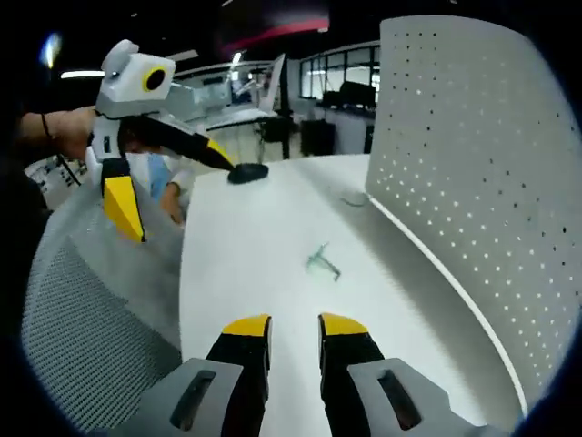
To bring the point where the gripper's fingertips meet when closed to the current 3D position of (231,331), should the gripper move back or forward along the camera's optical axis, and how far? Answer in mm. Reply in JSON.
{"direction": "back", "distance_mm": 48}

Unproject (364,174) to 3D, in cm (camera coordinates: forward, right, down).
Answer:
(47.3, 18.3, -13.5)

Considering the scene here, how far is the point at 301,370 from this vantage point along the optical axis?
14.4cm

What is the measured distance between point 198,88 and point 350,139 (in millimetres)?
4605

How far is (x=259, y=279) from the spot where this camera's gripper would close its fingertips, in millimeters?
114

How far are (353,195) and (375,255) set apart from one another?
0.537 ft

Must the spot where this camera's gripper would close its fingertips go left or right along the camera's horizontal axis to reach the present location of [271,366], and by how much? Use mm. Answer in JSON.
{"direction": "left", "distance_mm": 33}

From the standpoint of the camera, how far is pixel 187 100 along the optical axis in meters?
3.839

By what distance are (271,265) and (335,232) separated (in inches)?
4.48

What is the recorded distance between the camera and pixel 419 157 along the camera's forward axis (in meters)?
0.229

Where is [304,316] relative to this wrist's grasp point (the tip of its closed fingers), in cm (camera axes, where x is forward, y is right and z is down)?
(6.3, -0.1, 4.2)

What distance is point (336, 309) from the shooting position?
0.196 meters

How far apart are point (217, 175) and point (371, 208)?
0.379 metres

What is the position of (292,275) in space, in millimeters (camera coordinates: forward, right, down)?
(233, -3, 61)

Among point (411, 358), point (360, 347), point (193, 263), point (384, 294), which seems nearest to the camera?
point (360, 347)

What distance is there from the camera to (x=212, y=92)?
397.3cm

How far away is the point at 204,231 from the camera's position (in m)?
0.292

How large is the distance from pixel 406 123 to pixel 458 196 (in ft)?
0.445

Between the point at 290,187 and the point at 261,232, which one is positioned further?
the point at 290,187

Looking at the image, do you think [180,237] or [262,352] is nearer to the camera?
[262,352]

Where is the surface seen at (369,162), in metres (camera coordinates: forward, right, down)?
(0.343, 0.146, -0.123)

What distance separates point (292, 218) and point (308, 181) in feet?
0.478

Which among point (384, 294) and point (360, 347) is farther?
point (384, 294)

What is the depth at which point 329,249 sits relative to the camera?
0.267m

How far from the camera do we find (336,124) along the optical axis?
2236mm

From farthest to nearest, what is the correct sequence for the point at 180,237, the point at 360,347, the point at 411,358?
the point at 180,237 > the point at 411,358 > the point at 360,347

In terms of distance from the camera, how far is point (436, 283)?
0.211 m
